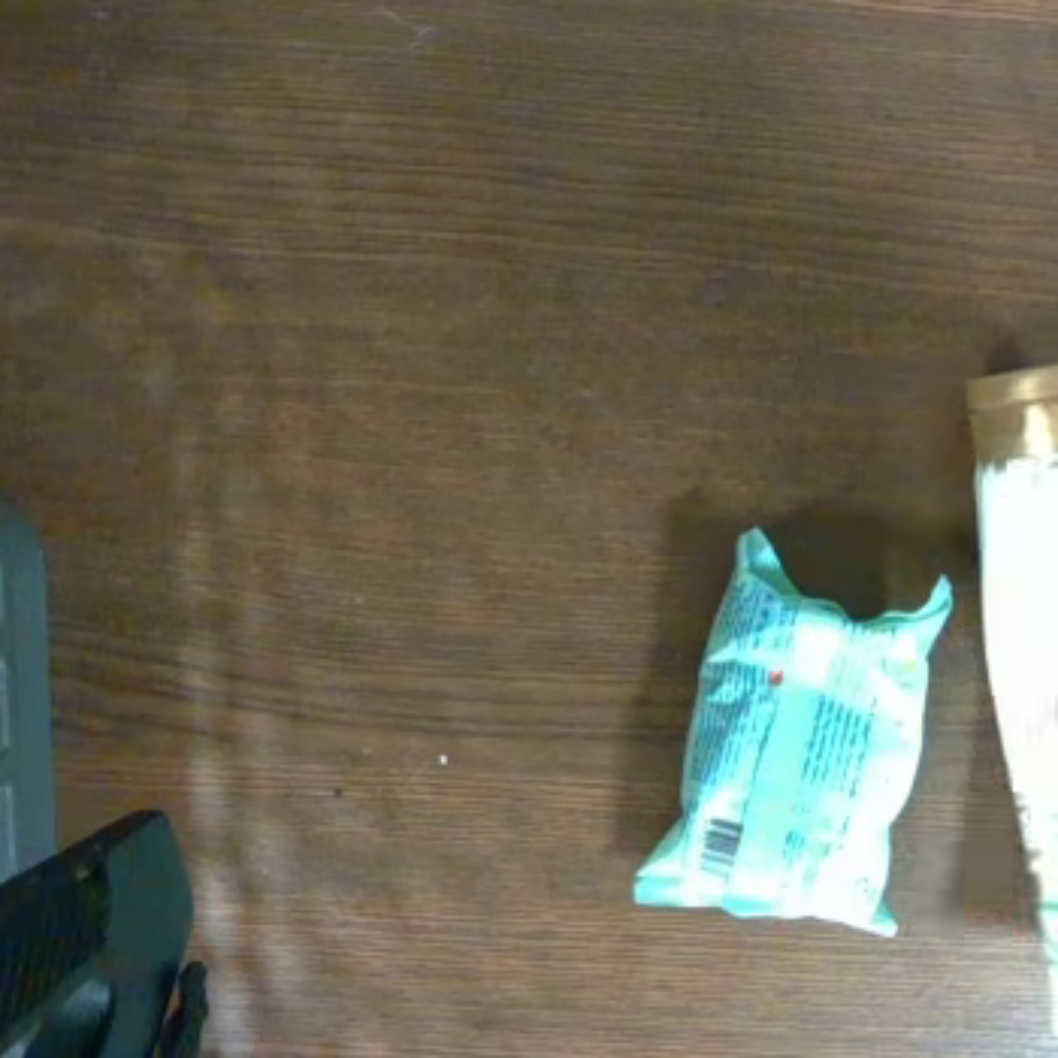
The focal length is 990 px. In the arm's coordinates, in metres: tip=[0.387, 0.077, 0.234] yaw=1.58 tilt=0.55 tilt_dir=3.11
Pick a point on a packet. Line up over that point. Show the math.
Packet: at (811, 730)
Going straight down, the gripper lands at: (654, 679)
Gap right in the image ~ 0.050 m
Gap up in the image ~ -0.013 m
Image right, in the arm's axes = (cos(yaw), sin(yaw)) = (cos(1.58), sin(1.58)) = (-0.009, 1.000)
Image up, in the arm's axes = (-sin(yaw), cos(yaw)) = (-1.000, -0.009)
Move = gap right * image right + gap up * image up = 0.050 * (-0.009, 1.000) + (-0.013) * (-1.000, -0.009) = (0.013, 0.050) m
New position = tip + move = (0.387, 0.077) + (0.013, 0.050) = (0.400, 0.127) m
Length of the move = sqrt(0.013**2 + 0.050**2) = 0.052 m
Lined up before moving (within 0.02 m)? 0.052 >= 0.02, so no
